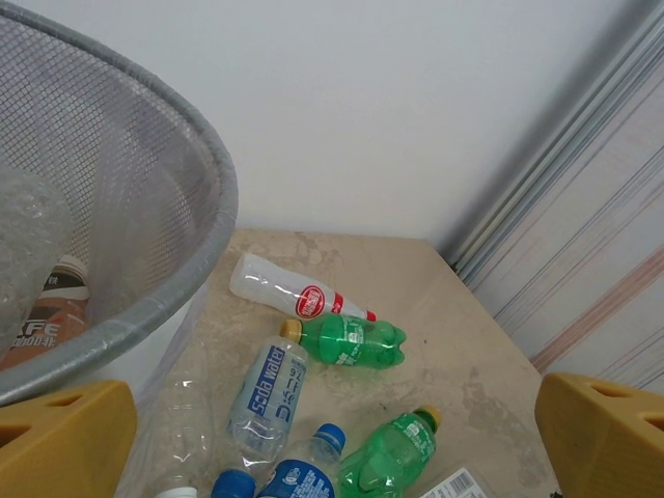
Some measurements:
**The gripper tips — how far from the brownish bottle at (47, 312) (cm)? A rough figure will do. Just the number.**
20

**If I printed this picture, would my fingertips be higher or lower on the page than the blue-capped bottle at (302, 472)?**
Higher.

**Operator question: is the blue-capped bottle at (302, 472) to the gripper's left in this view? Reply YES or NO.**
YES.

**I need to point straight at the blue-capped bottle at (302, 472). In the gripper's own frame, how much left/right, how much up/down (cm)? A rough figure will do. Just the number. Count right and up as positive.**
[-2, -23]

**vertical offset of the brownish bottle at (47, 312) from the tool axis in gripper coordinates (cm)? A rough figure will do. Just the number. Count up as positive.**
-6

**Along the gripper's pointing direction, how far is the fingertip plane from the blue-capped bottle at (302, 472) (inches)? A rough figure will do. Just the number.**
6

